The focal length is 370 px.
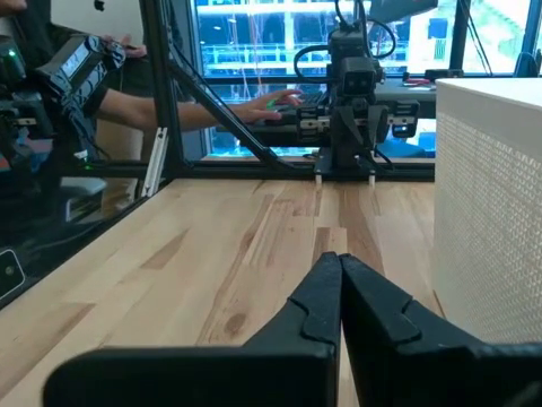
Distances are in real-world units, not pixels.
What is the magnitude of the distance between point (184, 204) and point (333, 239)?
289 mm

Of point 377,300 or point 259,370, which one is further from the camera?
point 377,300

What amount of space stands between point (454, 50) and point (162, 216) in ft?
4.007

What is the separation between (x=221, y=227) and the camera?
56.0 cm

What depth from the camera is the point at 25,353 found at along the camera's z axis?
0.342 metres

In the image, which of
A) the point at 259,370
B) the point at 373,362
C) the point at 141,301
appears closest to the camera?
the point at 259,370

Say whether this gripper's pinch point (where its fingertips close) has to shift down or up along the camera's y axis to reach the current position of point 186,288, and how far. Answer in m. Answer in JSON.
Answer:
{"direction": "down", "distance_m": 0.076}

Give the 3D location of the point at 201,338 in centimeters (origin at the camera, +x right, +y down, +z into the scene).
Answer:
(-6.3, 12.4, 34.2)

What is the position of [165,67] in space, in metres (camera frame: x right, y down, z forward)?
(-0.201, -0.262, 0.726)

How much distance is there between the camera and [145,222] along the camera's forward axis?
60.0 centimetres

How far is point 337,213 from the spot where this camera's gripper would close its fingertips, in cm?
48.8

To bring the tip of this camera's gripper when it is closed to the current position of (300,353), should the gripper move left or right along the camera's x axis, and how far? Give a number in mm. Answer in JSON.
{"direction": "left", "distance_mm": 19}

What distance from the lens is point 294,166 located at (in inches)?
29.66

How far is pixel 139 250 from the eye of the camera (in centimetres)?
51.2

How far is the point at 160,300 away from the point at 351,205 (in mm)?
346

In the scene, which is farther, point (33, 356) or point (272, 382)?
point (33, 356)

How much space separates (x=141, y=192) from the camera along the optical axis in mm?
732

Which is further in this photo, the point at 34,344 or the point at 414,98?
the point at 414,98

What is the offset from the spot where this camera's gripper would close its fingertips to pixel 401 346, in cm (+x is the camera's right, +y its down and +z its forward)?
(-0.2, 0.4, -5.2)

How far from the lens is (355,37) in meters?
0.542

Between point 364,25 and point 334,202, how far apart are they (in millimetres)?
286

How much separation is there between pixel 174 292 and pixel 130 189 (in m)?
0.427

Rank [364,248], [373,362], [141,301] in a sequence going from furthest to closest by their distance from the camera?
[364,248]
[141,301]
[373,362]

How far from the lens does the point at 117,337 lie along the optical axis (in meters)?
0.352

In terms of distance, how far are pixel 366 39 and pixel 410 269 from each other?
0.354 m

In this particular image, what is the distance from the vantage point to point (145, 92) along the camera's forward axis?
78.1 cm

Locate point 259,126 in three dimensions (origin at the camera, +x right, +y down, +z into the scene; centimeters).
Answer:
(-2.3, -16.2, 77.4)
